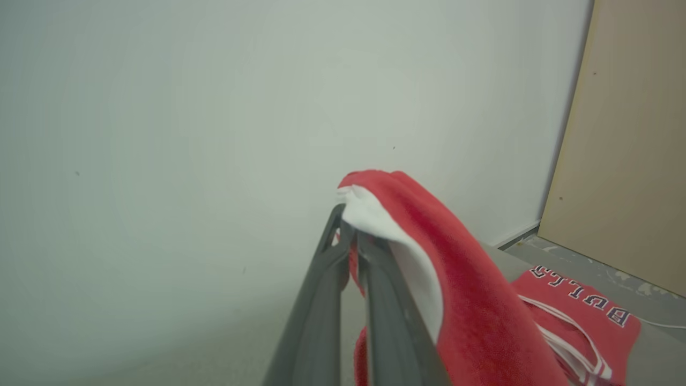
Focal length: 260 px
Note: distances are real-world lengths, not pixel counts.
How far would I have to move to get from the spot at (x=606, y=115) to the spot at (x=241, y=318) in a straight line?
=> 134.1 cm
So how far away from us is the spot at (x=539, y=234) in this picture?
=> 116.3 cm
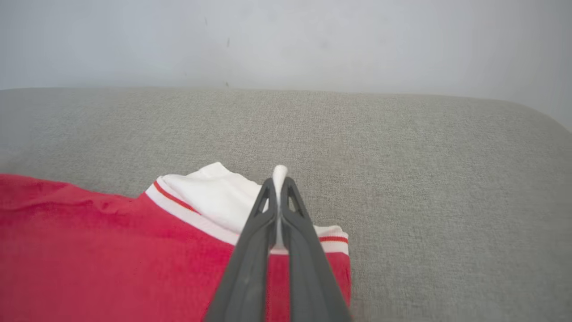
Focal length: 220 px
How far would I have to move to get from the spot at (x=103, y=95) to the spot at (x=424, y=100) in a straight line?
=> 44.5 cm
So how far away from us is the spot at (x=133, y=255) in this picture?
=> 15.4 cm
